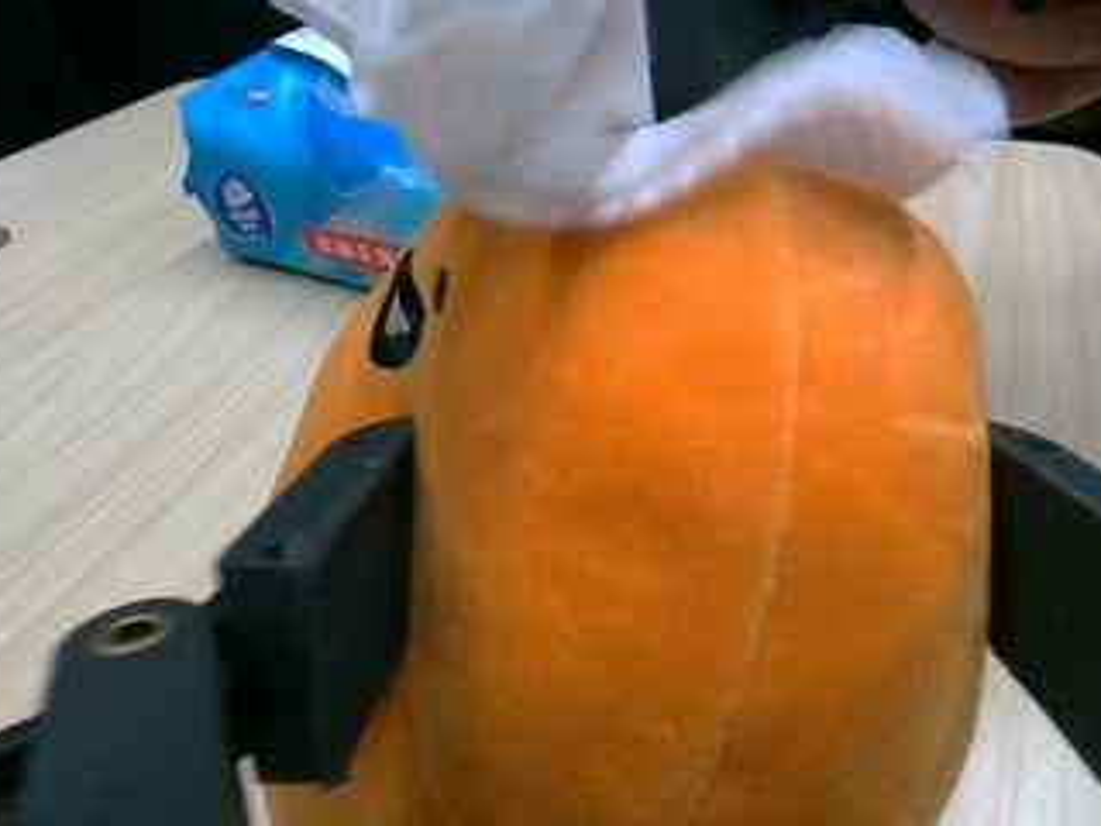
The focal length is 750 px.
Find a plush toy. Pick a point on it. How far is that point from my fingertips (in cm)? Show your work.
Where the fingertips would meet: at (682, 463), depth ≈ 11.4 cm
Plush toy: at (676, 366), depth ≈ 6.9 cm
Ahead = object depth - fingertip depth = 6.9 - 11.4 = -4.5 cm
Right of the fingertips ≈ -0.4 cm
Down from the fingertips ≈ -1.2 cm
Straight-line distance = sqrt(ahead^2 + right^2 + down^2) = sqrt((-4.5)^2 + (-0.4)^2 + (-1.2)^2) = 4.7 cm
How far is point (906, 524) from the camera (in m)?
0.07
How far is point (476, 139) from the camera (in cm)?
8.0
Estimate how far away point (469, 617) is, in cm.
7.2
